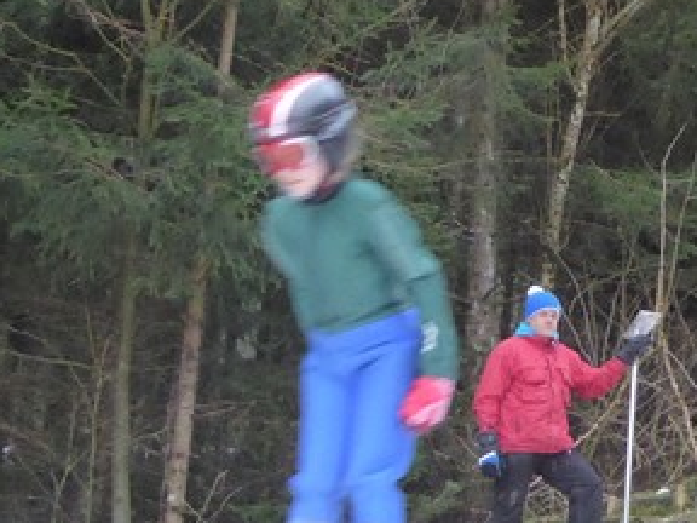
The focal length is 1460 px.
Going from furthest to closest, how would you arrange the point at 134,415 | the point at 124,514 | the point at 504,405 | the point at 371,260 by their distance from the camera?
the point at 134,415
the point at 124,514
the point at 504,405
the point at 371,260

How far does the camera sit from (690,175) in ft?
48.2

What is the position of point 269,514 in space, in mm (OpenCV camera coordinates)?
(-723, 2333, 13549)

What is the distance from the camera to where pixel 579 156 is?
1647 centimetres

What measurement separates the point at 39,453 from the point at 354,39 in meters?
4.64

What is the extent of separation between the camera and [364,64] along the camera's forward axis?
1353 cm

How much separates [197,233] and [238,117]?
2.96ft

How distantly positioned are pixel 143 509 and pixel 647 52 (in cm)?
738

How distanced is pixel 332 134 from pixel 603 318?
461 inches

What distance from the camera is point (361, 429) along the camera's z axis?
4.73 metres

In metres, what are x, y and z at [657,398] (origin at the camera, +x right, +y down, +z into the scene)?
(3.09, 1.37, 14.43)

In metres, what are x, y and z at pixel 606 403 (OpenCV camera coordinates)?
(2.52, 1.39, 14.16)

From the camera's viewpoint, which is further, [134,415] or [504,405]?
[134,415]

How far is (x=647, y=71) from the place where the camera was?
16.6 m

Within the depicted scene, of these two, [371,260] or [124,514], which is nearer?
[371,260]

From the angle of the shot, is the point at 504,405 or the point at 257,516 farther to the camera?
the point at 257,516

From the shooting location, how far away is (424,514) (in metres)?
13.4

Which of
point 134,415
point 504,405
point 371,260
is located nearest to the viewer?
point 371,260

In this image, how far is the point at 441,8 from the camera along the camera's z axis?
15.4 m

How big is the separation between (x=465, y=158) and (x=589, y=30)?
2.64 metres

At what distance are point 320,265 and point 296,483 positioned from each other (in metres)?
0.72

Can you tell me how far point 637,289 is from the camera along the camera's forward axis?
15.9 meters

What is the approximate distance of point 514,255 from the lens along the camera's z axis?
1569cm
